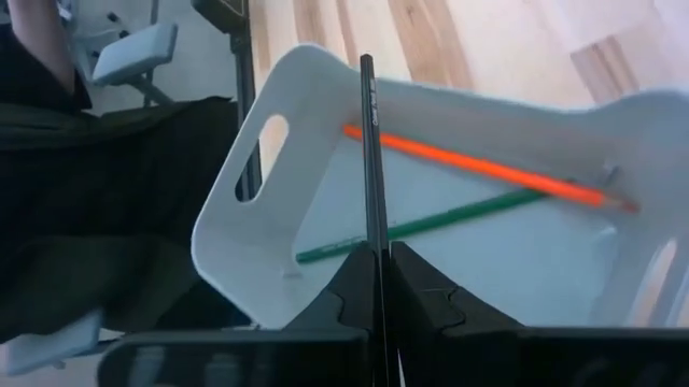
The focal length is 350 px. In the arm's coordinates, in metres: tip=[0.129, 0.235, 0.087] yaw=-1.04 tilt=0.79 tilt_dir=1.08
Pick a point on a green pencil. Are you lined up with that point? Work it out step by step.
Green pencil: at (518, 198)
Spot straight below the gripper: (452, 275)
Error right in the picture ≈ 0.040 m
Error up in the picture ≈ 0.040 m
Picture right, in the arm's axes = (cos(yaw), sin(yaw)) = (cos(-1.04), sin(-1.04)) = (0.506, -0.862)
Picture up, in the arm's axes = (-sin(yaw), cos(yaw)) = (0.862, 0.506)
Move = error right · picture right + error up · picture up = 0.040 · (0.506, -0.862) + 0.040 · (0.862, 0.506) = (0.055, -0.014) m
New position = tip + move = (0.129, 0.235) + (0.055, -0.014) = (0.184, 0.221) m
Length of the move = √(0.055² + (-0.014)²) = 0.057 m
Lined up (within 0.02 m)? 0.057 ≥ 0.02, so no
